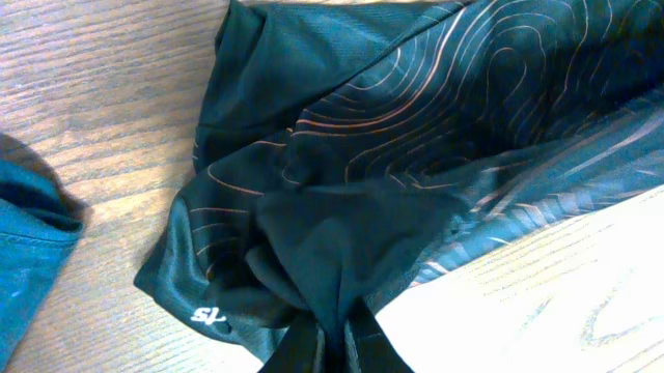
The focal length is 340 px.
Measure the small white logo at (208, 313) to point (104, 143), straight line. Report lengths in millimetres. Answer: 127 millimetres
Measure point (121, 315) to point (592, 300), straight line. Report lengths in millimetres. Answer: 356 millimetres
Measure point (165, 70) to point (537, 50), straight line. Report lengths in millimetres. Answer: 279 millimetres
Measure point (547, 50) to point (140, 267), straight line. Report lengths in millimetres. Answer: 339 millimetres
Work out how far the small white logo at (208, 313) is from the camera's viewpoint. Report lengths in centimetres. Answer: 20.2 centimetres
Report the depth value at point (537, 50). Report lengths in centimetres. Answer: 26.4 centimetres
